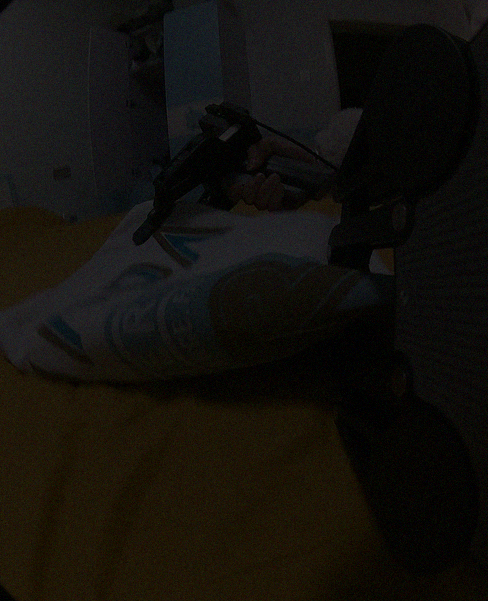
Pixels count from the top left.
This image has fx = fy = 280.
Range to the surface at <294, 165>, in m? approximately 0.309 meters
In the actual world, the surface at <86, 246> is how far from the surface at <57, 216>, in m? approximately 0.822 meters
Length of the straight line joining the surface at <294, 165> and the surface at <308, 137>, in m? approximately 1.716 meters
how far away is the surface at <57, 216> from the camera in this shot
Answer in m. approximately 1.077 meters
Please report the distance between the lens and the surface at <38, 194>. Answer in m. approximately 1.302 meters
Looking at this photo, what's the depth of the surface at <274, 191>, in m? approximately 0.314 meters
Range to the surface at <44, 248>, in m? approximately 0.593 meters
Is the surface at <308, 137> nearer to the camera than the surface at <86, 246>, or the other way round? the surface at <86, 246>
